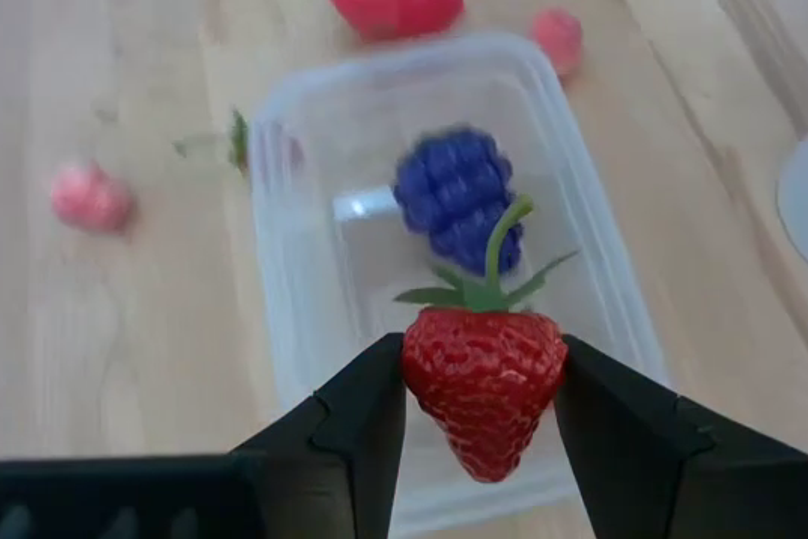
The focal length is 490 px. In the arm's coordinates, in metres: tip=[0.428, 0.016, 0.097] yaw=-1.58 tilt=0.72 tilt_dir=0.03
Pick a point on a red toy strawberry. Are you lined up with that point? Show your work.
Red toy strawberry: at (485, 384)
Where the gripper would land if lowered vertically: (485, 361)
Error right in the image ~ -0.002 m
Error up in the image ~ -0.009 m
Image right, in the arm's axes = (cos(yaw), sin(yaw)) = (cos(-1.58), sin(-1.58)) = (-0.009, -1.000)
Image up, in the arm's axes = (-sin(yaw), cos(yaw)) = (1.000, -0.009)
Move = error right * image right + error up * image up = -0.002 * (-0.009, -1.000) + (-0.009) * (1.000, -0.009) = (-0.009, 0.002) m
New position = tip + move = (0.428, 0.016) + (-0.009, 0.002) = (0.419, 0.018) m
Distance to move = sqrt((-0.009)**2 + 0.002**2) = 0.009 m
Lined up (within 0.02 m)? 0.009 < 0.02, so yes
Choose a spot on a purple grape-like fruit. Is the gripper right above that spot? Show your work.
Purple grape-like fruit: at (450, 187)
Where the gripper would land if lowered vertically: (485, 361)
Error right in the image ~ -0.009 m
Error up in the image ~ 0.077 m
Image right, in the arm's axes = (cos(yaw), sin(yaw)) = (cos(-1.58), sin(-1.58)) = (-0.009, -1.000)
Image up, in the arm's axes = (-sin(yaw), cos(yaw)) = (1.000, -0.009)
Move = error right * image right + error up * image up = -0.009 * (-0.009, -1.000) + 0.077 * (1.000, -0.009) = (0.077, 0.008) m
New position = tip + move = (0.428, 0.016) + (0.077, 0.008) = (0.505, 0.024) m
Distance to move = sqrt(0.077**2 + 0.008**2) = 0.077 m
Lined up (within 0.02 m)? 0.077 >= 0.02, so no
